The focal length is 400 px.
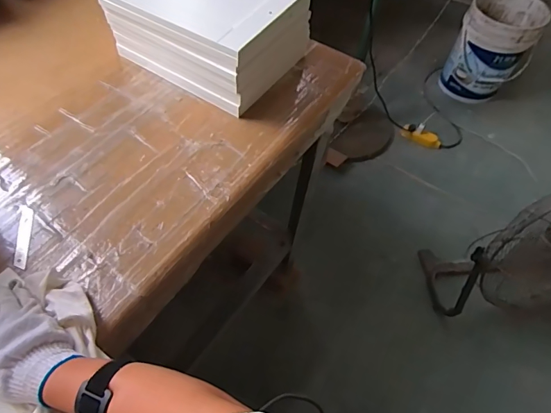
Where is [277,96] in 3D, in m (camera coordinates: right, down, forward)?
(0.002, -0.199, 0.749)

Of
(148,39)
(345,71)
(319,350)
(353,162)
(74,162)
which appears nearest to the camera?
(74,162)

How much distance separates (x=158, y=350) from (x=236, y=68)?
2.285 feet

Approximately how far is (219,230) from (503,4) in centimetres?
210.3

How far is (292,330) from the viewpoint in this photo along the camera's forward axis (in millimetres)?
1307

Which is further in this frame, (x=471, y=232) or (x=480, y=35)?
(x=480, y=35)

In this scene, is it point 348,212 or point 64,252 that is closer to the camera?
point 64,252

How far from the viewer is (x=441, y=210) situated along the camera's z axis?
5.318 feet

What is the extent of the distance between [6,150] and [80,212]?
189 millimetres

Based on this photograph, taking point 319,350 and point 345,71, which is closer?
point 345,71

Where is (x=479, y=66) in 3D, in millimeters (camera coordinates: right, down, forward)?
(923, -632, 1992)

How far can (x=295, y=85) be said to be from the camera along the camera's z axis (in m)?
0.772

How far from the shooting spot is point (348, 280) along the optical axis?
5.043 feet

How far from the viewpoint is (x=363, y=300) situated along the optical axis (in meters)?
1.460

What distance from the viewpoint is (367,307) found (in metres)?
1.434

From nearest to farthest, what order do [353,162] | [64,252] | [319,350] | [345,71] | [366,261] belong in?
[64,252] < [345,71] < [319,350] < [366,261] < [353,162]

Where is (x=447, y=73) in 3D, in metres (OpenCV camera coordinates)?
(0.844, -0.653, 2.145)

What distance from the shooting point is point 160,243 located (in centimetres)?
53.3

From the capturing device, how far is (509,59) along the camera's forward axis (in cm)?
199.3

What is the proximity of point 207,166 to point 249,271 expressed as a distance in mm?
560

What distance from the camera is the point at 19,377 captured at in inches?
14.13

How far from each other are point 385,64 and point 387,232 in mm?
913

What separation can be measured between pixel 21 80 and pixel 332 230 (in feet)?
4.119
